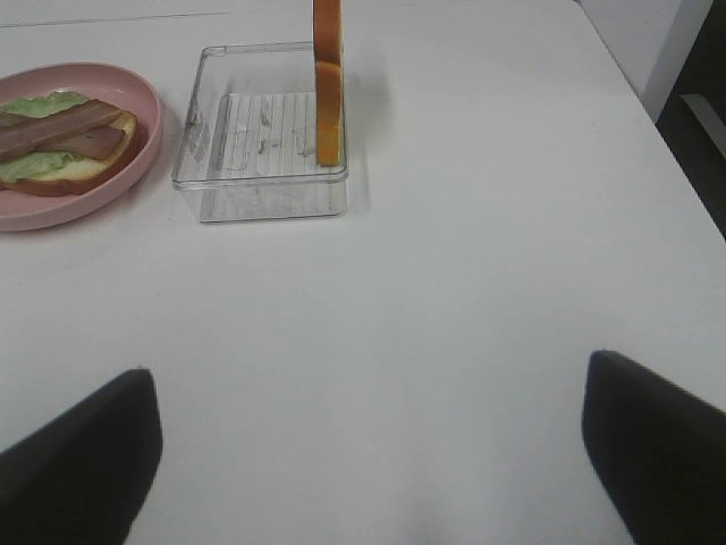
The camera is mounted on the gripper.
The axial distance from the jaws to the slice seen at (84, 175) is 35.9 centimetres.
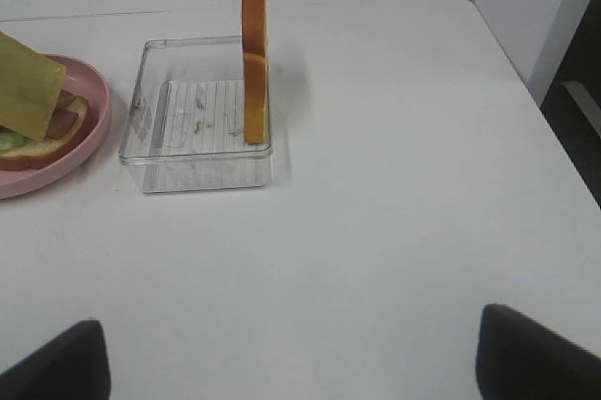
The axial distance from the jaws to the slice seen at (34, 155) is 35.5 centimetres.
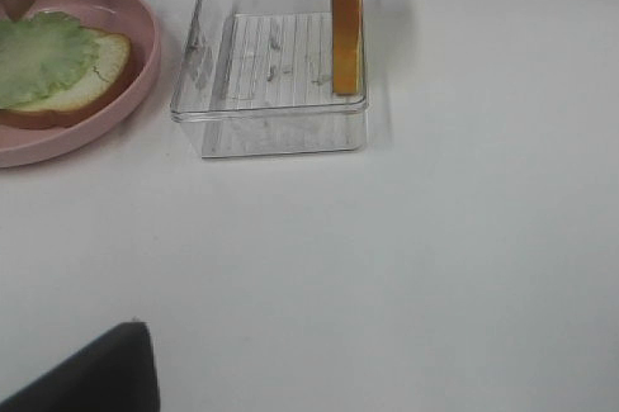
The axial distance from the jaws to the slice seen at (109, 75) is 38.4 centimetres.
